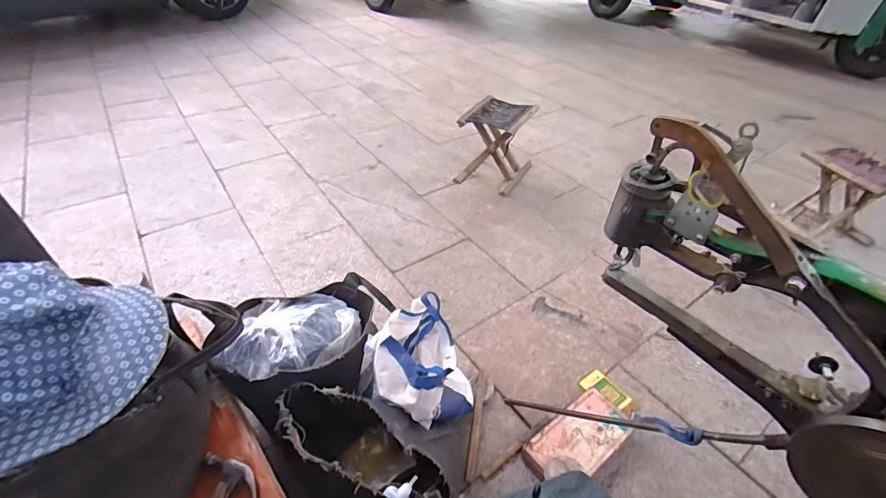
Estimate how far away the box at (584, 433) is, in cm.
84.0
